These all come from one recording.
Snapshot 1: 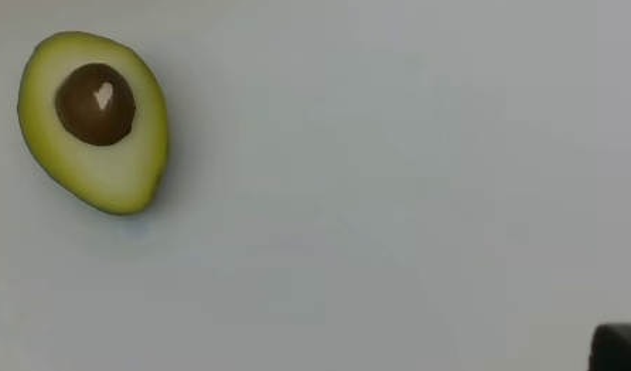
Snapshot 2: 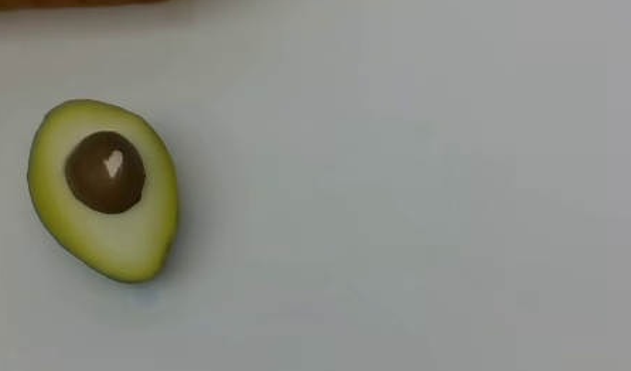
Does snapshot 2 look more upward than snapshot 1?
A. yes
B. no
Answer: A.
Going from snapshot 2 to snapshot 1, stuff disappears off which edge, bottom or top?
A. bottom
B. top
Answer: B.
